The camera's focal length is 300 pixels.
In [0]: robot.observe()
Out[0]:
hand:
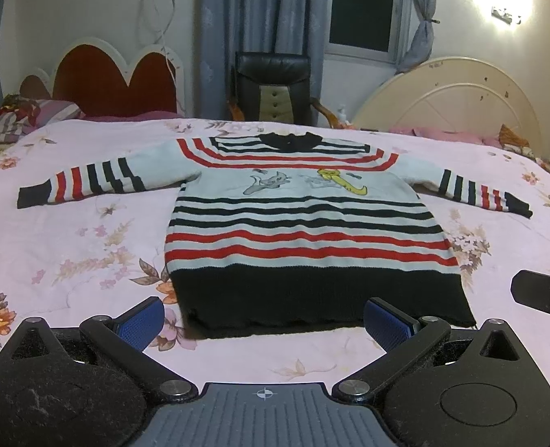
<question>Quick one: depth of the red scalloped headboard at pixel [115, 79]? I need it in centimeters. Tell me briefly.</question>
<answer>That's 164.8 centimeters.</answer>
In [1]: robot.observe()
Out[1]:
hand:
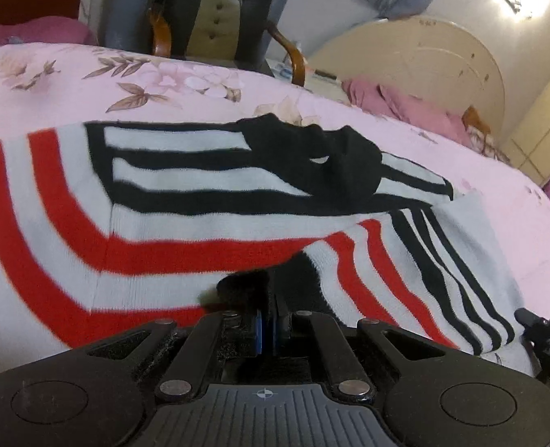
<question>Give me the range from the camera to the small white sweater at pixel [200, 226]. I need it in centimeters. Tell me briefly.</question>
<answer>17.1 centimeters or so.</answer>
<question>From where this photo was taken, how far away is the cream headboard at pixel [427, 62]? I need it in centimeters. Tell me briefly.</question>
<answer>Depth: 149.4 centimeters.</answer>
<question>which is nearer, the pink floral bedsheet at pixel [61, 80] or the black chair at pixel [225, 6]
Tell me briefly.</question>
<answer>The nearer one is the pink floral bedsheet.</answer>
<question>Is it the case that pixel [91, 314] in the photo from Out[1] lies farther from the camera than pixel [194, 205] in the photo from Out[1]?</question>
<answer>No</answer>
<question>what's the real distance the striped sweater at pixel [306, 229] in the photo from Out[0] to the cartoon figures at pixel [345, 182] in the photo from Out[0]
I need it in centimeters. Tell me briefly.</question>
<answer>roughly 18.5 centimeters</answer>
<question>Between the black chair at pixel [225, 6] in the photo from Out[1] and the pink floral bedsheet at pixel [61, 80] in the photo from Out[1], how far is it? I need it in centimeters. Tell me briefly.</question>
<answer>approx 101.0 centimeters</answer>
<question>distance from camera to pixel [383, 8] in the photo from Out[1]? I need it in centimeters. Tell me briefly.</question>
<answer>Its depth is about 127.2 centimeters.</answer>
